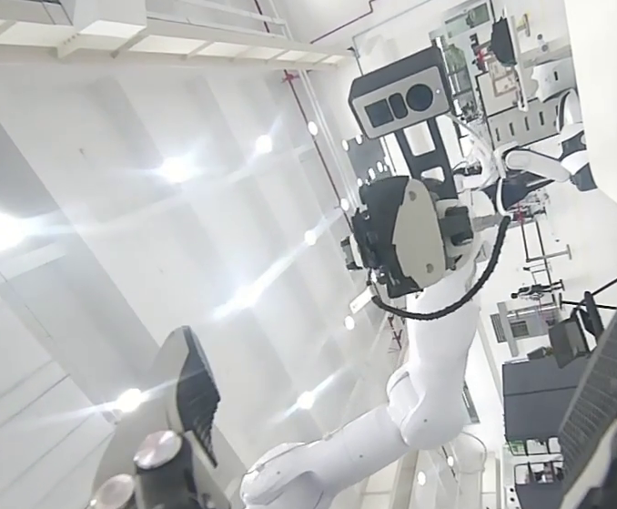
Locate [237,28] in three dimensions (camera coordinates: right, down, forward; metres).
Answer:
(-0.888, -3.137, 6.479)

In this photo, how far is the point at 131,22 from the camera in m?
4.20

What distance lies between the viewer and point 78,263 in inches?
164.62

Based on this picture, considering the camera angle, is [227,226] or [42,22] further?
[227,226]

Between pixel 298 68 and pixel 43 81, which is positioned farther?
pixel 298 68

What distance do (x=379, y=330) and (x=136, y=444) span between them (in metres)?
8.05

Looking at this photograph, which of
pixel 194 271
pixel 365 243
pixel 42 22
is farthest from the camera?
pixel 194 271

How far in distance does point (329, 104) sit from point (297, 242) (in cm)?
276.5

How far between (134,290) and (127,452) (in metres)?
4.58

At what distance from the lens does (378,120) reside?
0.954 ft

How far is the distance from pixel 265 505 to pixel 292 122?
7430mm

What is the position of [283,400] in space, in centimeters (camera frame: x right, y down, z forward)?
(-30.0, 203.3, 558.3)

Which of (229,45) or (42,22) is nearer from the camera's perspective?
(42,22)

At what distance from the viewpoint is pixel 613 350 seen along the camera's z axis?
0.09 meters

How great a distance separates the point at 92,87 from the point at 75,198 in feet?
4.86

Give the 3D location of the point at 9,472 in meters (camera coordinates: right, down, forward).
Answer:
(-2.031, 1.555, 3.186)

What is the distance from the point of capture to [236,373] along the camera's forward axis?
5.03 meters

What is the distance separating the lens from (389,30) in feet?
22.30

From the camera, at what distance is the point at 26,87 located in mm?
4489

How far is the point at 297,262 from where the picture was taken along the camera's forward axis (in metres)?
6.69

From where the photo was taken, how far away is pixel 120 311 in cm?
425.6

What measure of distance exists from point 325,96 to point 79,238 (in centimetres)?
508.0

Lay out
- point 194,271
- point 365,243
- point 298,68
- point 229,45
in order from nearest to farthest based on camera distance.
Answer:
point 365,243, point 194,271, point 229,45, point 298,68
